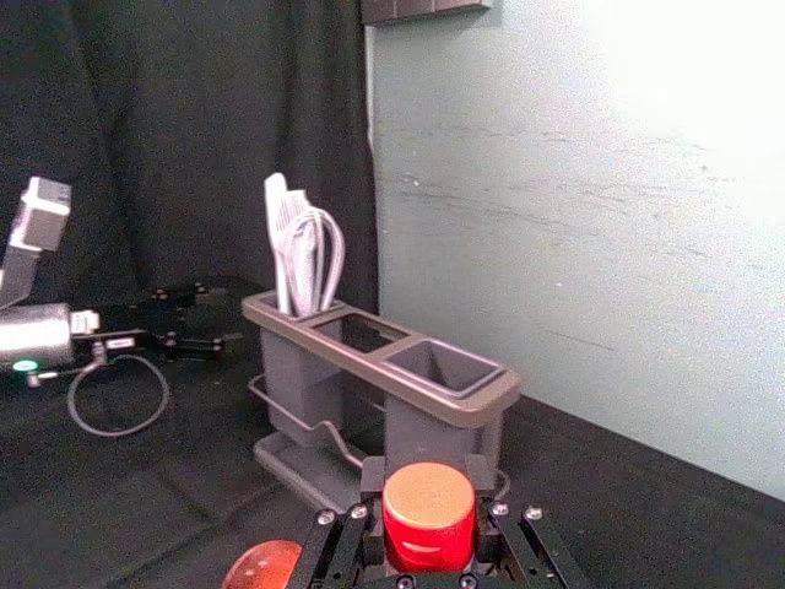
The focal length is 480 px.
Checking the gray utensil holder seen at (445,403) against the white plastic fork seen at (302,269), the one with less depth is the gray utensil holder.
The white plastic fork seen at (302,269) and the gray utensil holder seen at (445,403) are 18.1 centimeters apart.
